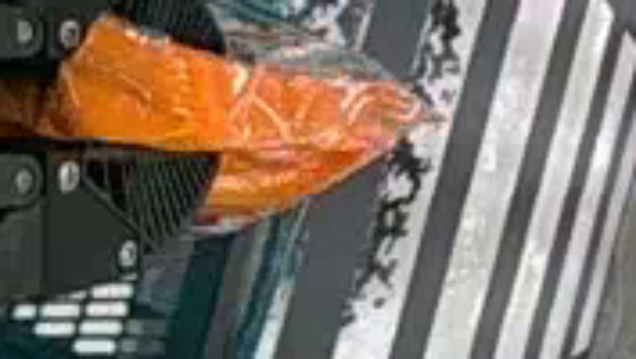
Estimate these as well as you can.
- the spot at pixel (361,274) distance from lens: 247.3 cm
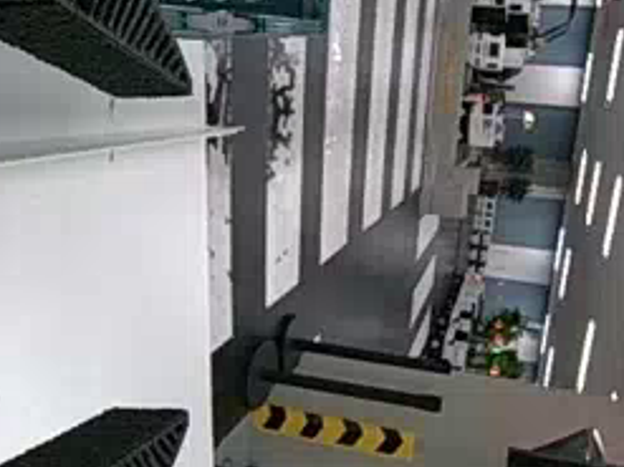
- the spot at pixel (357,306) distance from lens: 432.9 cm
